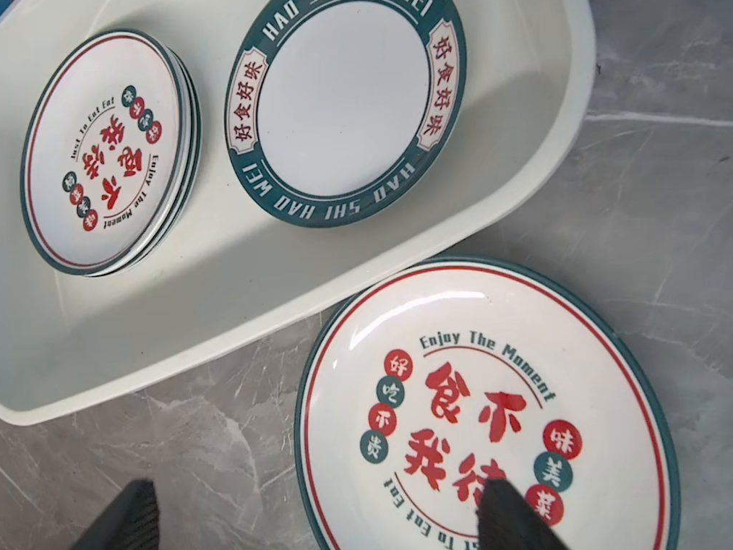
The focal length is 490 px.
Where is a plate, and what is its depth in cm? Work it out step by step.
Pixel: (469, 376)
Edge pixels: (309, 519), (654, 398)
Size in the image = √((654 - 309)² + (519 - 398)²) = 366 px
True size ≈ 19.9 cm
Distance from the camera = focal length × true size / size in the image = 490 × 19.9 / 366 = 26.6 cm
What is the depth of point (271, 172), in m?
0.352
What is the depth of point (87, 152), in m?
0.440
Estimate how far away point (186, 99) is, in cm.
37.2
